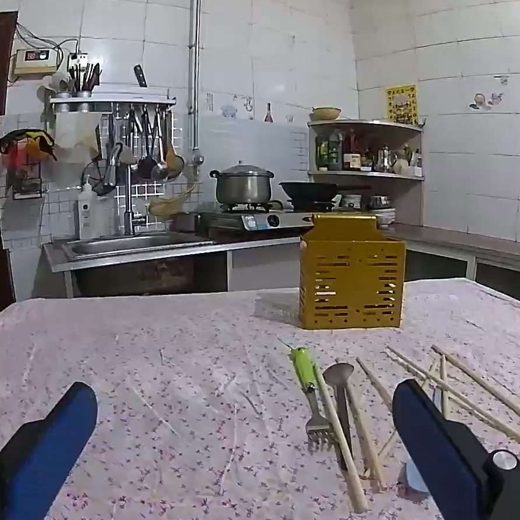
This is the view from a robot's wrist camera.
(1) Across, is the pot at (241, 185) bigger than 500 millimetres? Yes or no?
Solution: no
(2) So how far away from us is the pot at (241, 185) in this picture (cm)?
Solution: 150.4 centimetres from the camera.
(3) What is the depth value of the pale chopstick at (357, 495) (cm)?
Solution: 20.6 centimetres from the camera.
